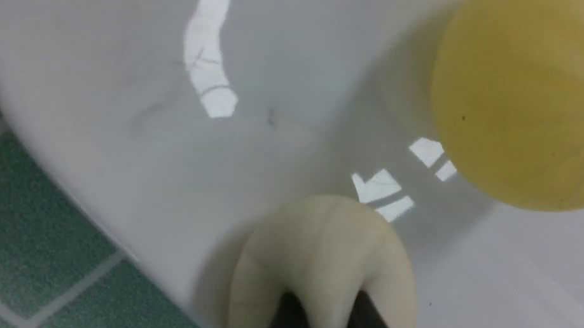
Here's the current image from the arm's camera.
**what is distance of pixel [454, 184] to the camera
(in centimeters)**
approx. 15.4 cm

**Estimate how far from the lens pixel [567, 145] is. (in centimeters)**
approx. 11.0 cm

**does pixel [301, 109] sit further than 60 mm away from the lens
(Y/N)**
Y

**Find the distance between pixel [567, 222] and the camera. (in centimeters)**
approx. 16.9 cm

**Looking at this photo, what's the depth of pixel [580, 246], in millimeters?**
approx. 174 mm

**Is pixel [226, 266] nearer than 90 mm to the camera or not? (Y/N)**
N

